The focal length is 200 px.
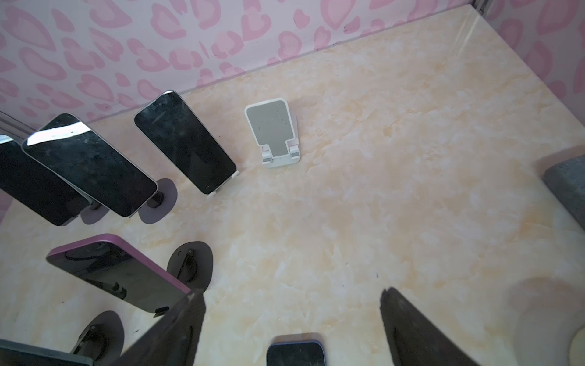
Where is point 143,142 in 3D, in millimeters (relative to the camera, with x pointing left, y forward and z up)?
(342, 477, 90)

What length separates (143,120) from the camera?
0.934ft

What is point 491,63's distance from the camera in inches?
13.91

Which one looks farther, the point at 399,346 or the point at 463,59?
the point at 463,59

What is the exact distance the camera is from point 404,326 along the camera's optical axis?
7.6 centimetres

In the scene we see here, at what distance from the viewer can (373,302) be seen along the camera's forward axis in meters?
0.255

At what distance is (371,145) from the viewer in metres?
0.343

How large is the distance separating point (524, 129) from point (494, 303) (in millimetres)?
239

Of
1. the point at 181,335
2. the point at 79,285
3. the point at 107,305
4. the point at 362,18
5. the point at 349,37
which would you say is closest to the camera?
the point at 181,335

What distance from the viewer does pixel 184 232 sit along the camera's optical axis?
356 millimetres

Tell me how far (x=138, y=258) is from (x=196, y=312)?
16.1 centimetres

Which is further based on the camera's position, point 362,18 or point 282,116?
point 362,18

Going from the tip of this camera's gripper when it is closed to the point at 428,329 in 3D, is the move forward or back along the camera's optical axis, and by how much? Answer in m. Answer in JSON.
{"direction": "back", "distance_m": 0.027}

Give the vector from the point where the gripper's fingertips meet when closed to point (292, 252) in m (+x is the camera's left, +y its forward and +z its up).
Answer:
(-0.003, 0.206, -0.043)

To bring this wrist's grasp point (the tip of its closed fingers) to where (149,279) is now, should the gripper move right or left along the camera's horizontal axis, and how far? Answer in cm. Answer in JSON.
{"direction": "left", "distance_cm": 15.6}

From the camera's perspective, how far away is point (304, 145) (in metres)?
0.372

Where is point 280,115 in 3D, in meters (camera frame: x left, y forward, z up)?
(0.014, 0.307, 0.095)

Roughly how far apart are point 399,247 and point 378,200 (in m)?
0.066

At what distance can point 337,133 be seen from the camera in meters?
0.367

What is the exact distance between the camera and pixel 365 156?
337 millimetres

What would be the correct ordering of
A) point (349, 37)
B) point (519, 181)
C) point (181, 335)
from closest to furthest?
point (181, 335), point (519, 181), point (349, 37)

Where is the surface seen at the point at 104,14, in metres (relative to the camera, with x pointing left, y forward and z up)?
(0.363, 0.399, 0.309)

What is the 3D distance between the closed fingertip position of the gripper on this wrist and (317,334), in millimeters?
204

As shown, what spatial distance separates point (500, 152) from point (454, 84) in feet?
0.436

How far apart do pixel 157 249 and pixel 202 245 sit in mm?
87

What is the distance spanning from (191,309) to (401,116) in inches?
15.21
